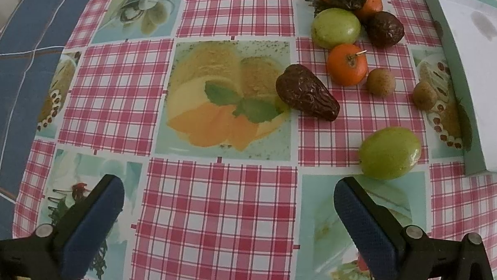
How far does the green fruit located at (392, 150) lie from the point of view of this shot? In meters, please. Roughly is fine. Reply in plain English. The distance between the lens and the green fruit located at (392, 150) is 0.15 m.
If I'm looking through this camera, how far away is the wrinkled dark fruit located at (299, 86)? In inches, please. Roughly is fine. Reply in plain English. The camera sees the wrinkled dark fruit located at (299, 86) at a depth of 7 in.
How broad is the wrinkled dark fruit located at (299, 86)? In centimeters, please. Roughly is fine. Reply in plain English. The wrinkled dark fruit located at (299, 86) has a width of 3 cm.
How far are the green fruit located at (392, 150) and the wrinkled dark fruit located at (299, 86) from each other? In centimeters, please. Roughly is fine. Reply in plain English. The real-world distance between the green fruit located at (392, 150) and the wrinkled dark fruit located at (299, 86) is approximately 8 cm.
